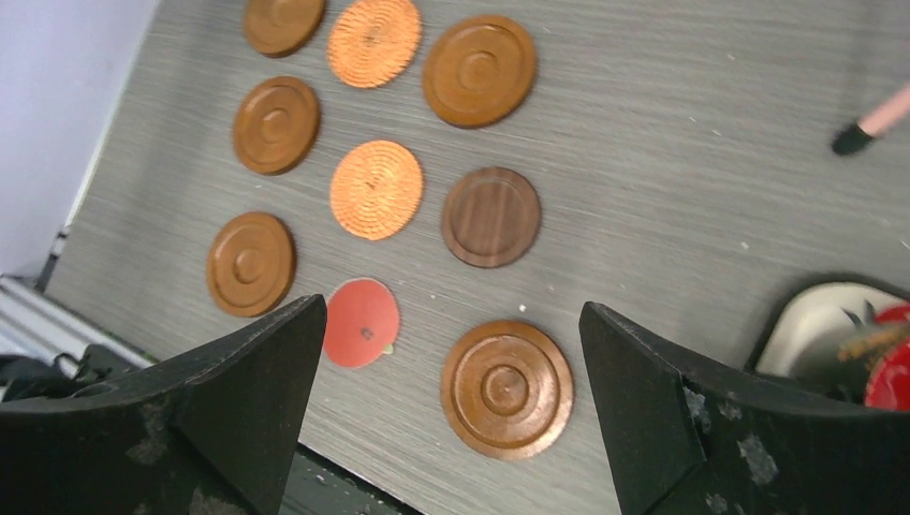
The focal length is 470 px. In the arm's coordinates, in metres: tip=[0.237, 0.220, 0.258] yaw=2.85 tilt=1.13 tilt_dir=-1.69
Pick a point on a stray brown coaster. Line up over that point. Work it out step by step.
Stray brown coaster: pixel (507, 399)
Going straight down, the gripper lands at: (556, 341)
Error right in the image ≈ -0.041 m
Error up in the image ≈ -0.047 m
Image right, in the arm's axes = (cos(yaw), sin(yaw)) = (cos(2.85), sin(2.85)) = (-0.958, 0.287)
Image up, in the arm's axes = (-sin(yaw), cos(yaw)) = (-0.287, -0.958)
Move = error right × image right + error up × image up = -0.041 × (-0.958, 0.287) + (-0.047) × (-0.287, -0.958) = (0.053, 0.033) m
Target = tip + move = (0.237, 0.220) + (0.053, 0.033) = (0.290, 0.253) m
Distance to move = √(0.053² + 0.033²) = 0.062 m
Lined up already (within 0.02 m)? 0.062 ≥ 0.02, so no
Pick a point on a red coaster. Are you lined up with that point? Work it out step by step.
Red coaster: pixel (362, 326)
Going straight down, the gripper lands at: (556, 341)
Error right in the image ≈ -0.179 m
Error up in the image ≈ 0.014 m
Image right, in the arm's axes = (cos(yaw), sin(yaw)) = (cos(2.85), sin(2.85)) = (-0.958, 0.287)
Image up, in the arm's axes = (-sin(yaw), cos(yaw)) = (-0.287, -0.958)
Move = error right × image right + error up × image up = -0.179 × (-0.958, 0.287) + 0.014 × (-0.287, -0.958) = (0.167, -0.065) m
Target = tip + move = (0.237, 0.220) + (0.167, -0.065) = (0.404, 0.155) m
Distance to move = √(0.167² + (-0.065)²) = 0.179 m
Lined up (within 0.02 m)? 0.179 ≥ 0.02, so no
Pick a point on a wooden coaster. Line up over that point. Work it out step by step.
Wooden coaster: pixel (373, 38)
Going straight down, the gripper lands at: (556, 341)
Error right in the image ≈ -0.172 m
Error up in the image ≈ 0.309 m
Image right, in the arm's axes = (cos(yaw), sin(yaw)) = (cos(2.85), sin(2.85)) = (-0.958, 0.287)
Image up, in the arm's axes = (-sin(yaw), cos(yaw)) = (-0.287, -0.958)
Move = error right × image right + error up × image up = -0.172 × (-0.958, 0.287) + 0.309 × (-0.287, -0.958) = (0.076, -0.345) m
Target = tip + move = (0.237, 0.220) + (0.076, -0.345) = (0.313, -0.125) m
Distance to move = √(0.076² + (-0.345)²) = 0.353 m
Lined up already (within 0.02 m)? 0.353 ≥ 0.02, so no
